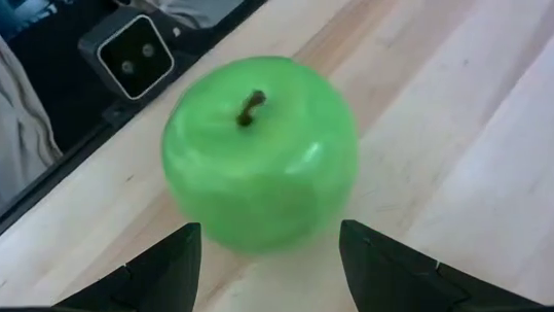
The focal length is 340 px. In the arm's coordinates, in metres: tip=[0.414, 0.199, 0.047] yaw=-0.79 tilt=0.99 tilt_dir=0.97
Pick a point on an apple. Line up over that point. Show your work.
Apple: at (260, 143)
Where the gripper would land: (302, 288)
Gap right in the picture ≈ -0.002 m
Gap up in the picture ≈ 0.033 m
Picture right, in the arm's axes = (cos(yaw), sin(yaw)) = (cos(-0.79), sin(-0.79)) = (0.704, -0.710)
Picture up, in the arm's axes = (-sin(yaw), cos(yaw)) = (0.710, 0.704)
Move = gap right * picture right + gap up * picture up = -0.002 * (0.704, -0.710) + 0.033 * (0.710, 0.704) = (0.022, 0.025) m
Target = tip + move = (0.414, 0.199) + (0.022, 0.025) = (0.436, 0.224) m
Distance to move = sqrt(0.022^2 + 0.025^2) = 0.033 m
Lined up before moving (within 0.02 m)? 0.033 >= 0.02, so no
